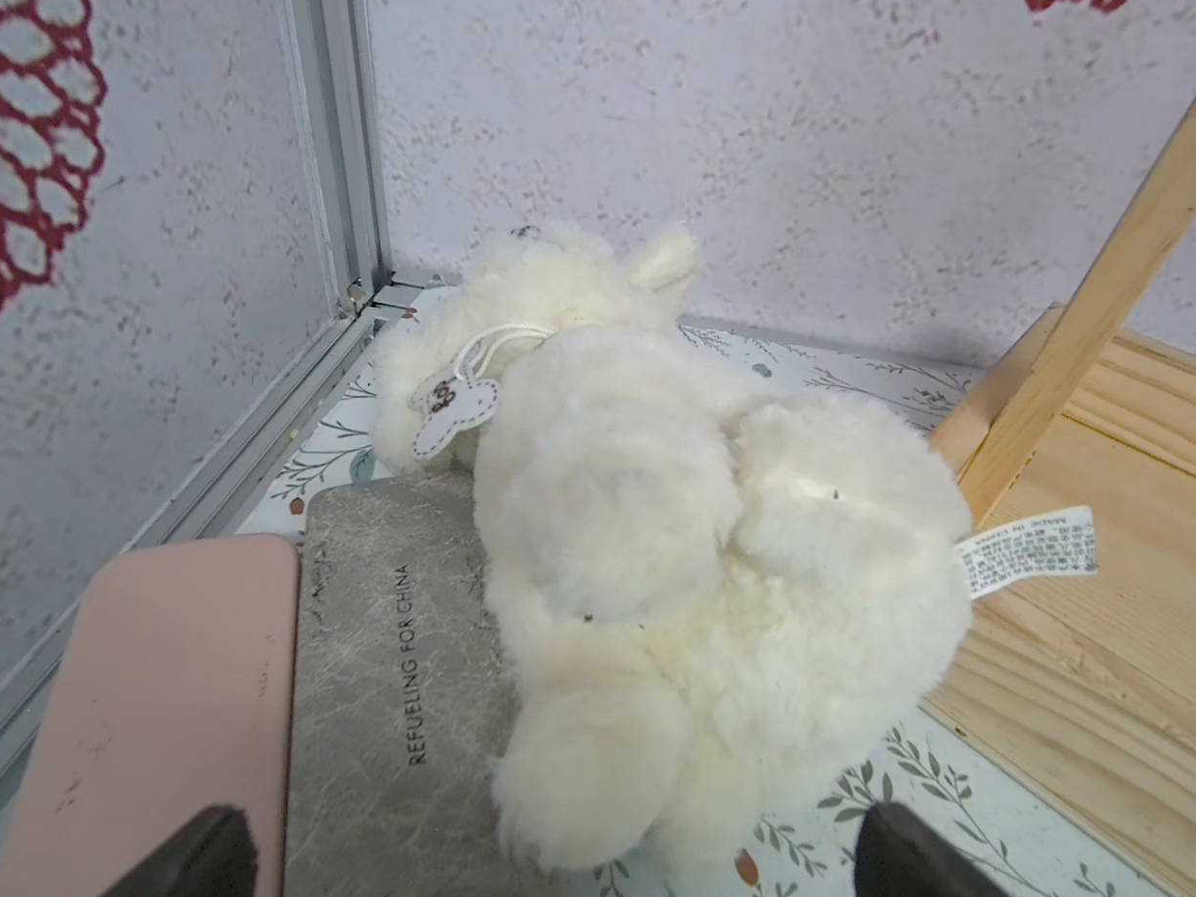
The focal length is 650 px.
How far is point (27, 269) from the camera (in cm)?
24.7
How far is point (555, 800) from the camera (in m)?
0.15
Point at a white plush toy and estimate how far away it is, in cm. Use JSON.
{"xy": [721, 527], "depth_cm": 13.7}
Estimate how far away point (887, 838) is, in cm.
8.8
